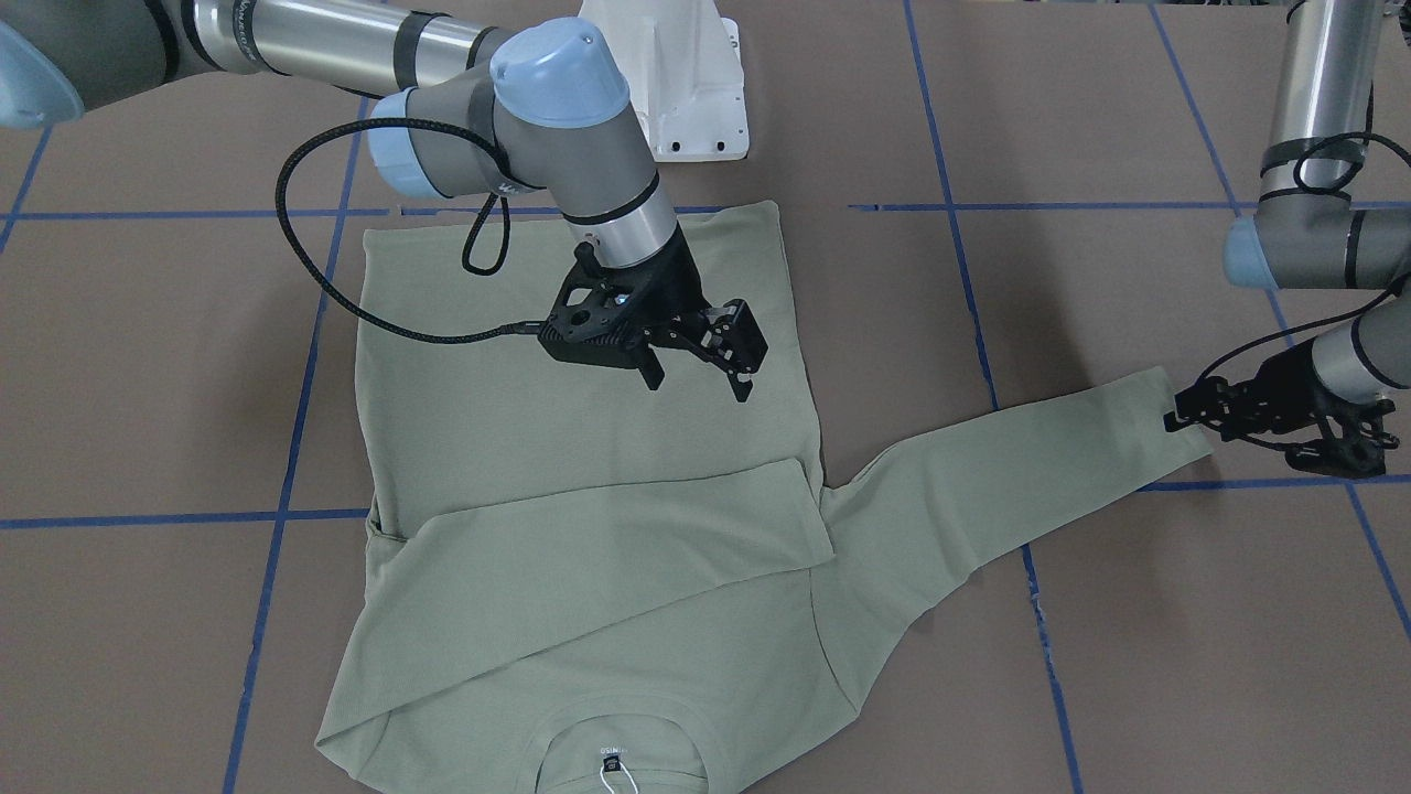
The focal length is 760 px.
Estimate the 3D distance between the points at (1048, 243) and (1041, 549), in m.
0.42
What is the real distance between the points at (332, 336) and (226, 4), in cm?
36.0
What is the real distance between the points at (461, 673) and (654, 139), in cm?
69.2
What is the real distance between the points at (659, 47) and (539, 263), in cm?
30.3
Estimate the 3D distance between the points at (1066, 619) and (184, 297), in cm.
107.5
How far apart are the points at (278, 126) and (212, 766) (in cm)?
78.9
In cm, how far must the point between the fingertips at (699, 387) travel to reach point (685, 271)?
14.6
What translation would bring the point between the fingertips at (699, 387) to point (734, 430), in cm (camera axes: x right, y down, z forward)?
3.8, 4.6, 17.8
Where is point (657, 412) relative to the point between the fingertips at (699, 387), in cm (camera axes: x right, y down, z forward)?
-5.0, 2.5, 18.2
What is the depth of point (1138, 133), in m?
1.10
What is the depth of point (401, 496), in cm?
81.9
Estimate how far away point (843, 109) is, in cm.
109.0
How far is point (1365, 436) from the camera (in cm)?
68.8
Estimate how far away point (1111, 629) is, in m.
0.80
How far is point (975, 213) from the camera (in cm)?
102.3
